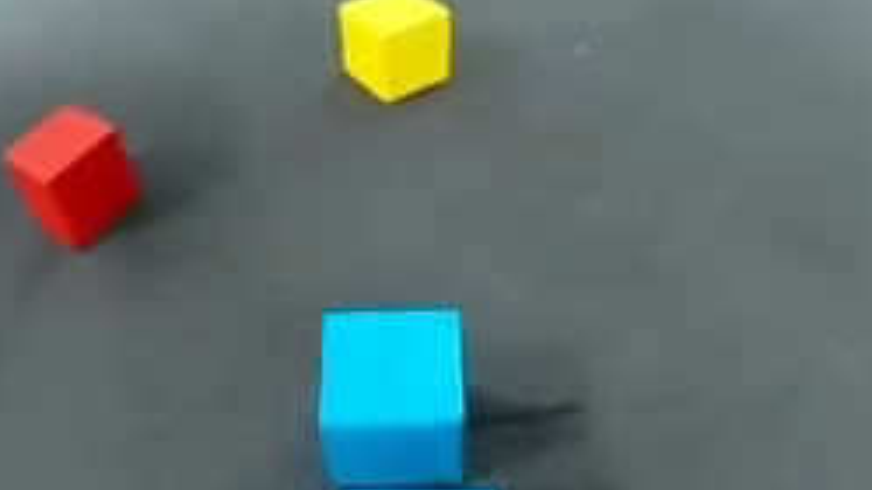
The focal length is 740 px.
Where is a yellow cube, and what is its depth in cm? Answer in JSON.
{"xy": [400, 40], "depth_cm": 24.6}
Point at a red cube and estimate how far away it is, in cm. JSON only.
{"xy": [75, 173], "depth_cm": 20.4}
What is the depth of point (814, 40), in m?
0.308
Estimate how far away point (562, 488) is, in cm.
17.2
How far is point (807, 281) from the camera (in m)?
0.213
